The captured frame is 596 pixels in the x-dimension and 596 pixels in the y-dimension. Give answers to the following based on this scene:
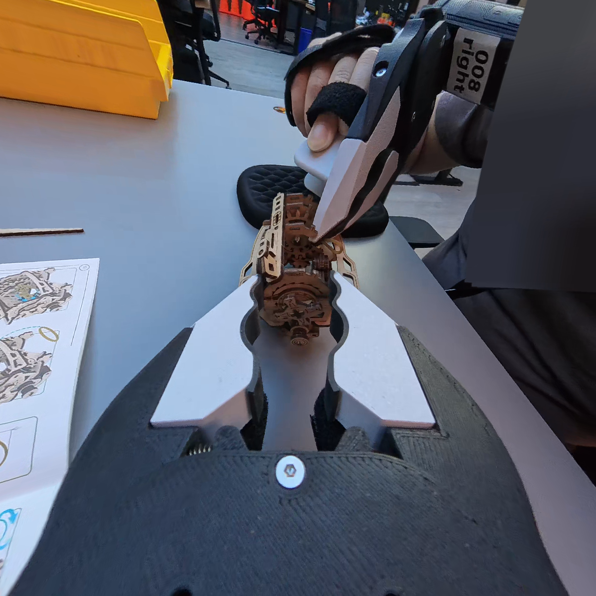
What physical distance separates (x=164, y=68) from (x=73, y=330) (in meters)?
0.406

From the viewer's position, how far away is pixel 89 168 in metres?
0.266

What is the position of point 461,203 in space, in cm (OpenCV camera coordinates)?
(147.1, -85.2, 224.7)

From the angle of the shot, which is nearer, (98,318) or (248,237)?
(98,318)

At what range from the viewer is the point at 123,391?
7.1cm

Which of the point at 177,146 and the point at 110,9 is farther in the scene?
the point at 110,9

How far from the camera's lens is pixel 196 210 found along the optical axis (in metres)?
0.262

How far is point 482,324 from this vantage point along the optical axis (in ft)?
0.998

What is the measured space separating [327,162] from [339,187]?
27 millimetres

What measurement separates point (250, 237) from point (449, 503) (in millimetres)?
244

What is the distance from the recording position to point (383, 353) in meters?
0.082

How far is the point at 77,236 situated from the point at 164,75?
11.15 inches

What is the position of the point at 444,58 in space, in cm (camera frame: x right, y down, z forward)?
(10.2, -16.6, 17.3)

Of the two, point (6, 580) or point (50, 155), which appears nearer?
point (6, 580)

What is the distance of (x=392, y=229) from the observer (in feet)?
1.062

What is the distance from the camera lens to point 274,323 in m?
0.163

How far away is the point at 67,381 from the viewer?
13.9cm

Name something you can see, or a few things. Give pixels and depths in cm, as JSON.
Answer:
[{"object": "grey table", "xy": [155, 180], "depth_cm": 27.9}, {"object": "wooden model", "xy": [291, 274], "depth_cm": 13.5}]
